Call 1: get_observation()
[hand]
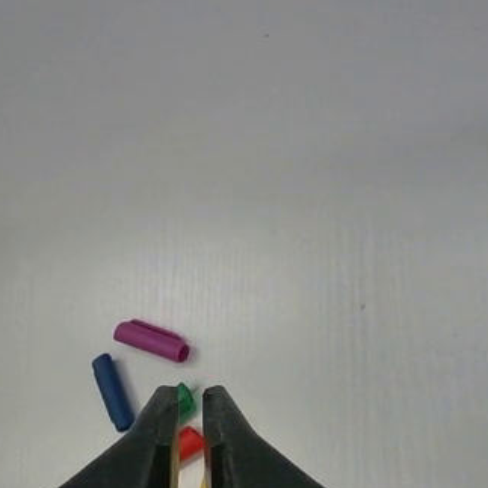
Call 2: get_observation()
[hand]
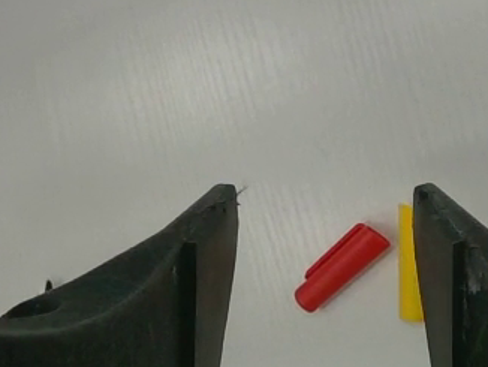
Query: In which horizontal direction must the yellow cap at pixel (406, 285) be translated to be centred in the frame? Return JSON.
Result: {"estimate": "left"}
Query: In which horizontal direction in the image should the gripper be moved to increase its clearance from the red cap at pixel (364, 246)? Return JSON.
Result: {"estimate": "left"}
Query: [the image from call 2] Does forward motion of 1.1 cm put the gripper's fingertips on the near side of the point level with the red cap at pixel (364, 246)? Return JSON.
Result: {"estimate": true}
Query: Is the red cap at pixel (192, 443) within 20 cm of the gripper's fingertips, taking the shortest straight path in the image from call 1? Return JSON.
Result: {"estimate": true}
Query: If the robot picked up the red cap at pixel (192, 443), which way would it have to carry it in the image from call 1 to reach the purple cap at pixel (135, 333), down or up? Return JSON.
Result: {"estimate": "up"}
